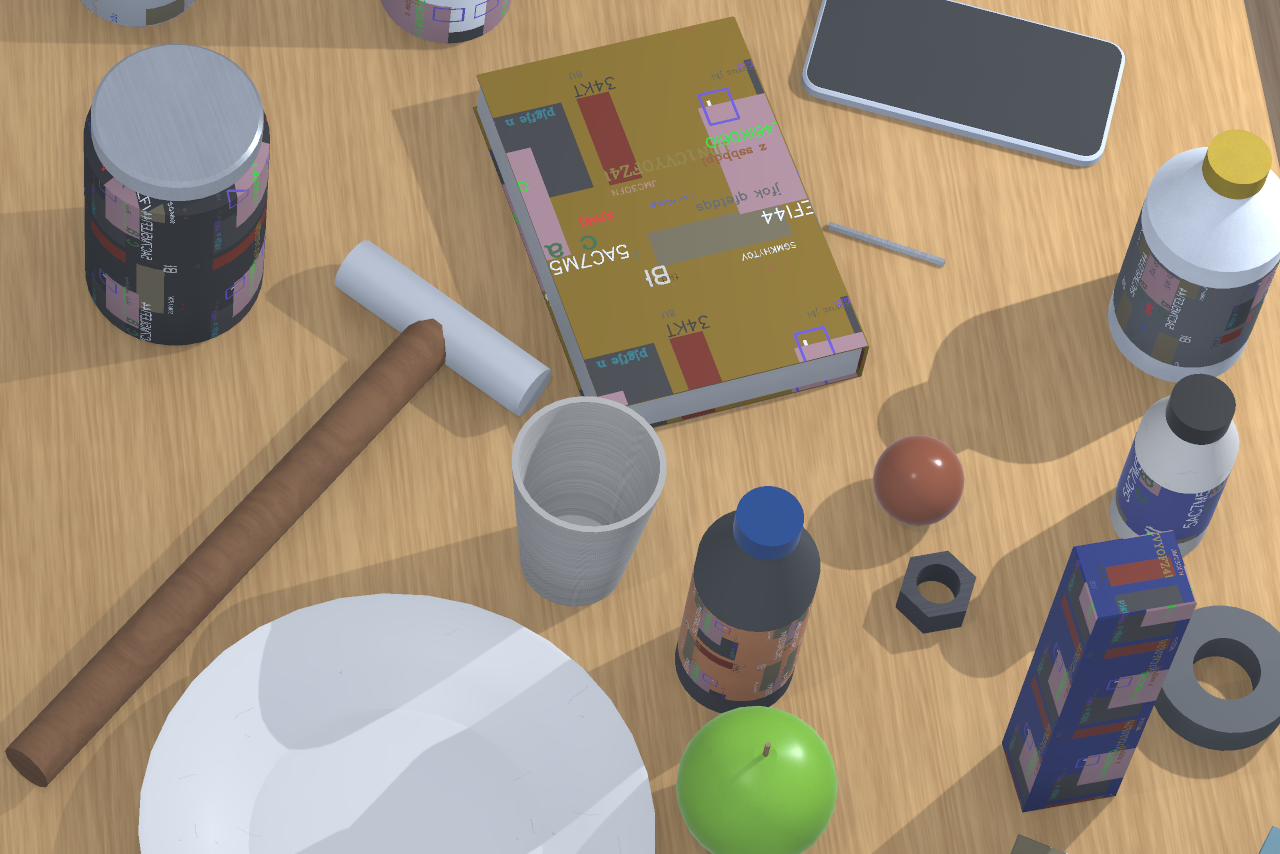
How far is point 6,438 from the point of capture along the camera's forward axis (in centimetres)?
224.2

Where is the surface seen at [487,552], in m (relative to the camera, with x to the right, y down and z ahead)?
(-0.071, 0.058, 2.236)

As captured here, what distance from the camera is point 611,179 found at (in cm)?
230.9

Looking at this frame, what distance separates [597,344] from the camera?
7.423ft

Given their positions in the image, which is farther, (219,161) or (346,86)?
(346,86)

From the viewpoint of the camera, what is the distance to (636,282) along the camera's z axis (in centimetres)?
228.2

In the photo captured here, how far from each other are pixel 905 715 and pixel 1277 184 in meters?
0.303

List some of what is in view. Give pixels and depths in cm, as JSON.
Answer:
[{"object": "hammer", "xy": [286, 492], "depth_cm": 221.3}, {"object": "bottle", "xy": [1199, 260], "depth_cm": 222.7}]

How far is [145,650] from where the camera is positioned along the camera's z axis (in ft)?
7.112

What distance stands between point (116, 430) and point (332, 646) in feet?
0.515

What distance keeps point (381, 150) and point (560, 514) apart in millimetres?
219

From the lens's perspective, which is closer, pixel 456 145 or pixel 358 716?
pixel 358 716

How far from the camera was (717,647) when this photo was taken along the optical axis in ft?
7.071

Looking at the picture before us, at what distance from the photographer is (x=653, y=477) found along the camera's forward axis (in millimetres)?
2173

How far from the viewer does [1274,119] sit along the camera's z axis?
3384 mm

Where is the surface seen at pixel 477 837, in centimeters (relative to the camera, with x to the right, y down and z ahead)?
(-7.3, 18.4, 215.9)

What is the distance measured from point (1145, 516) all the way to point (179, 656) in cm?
45.3
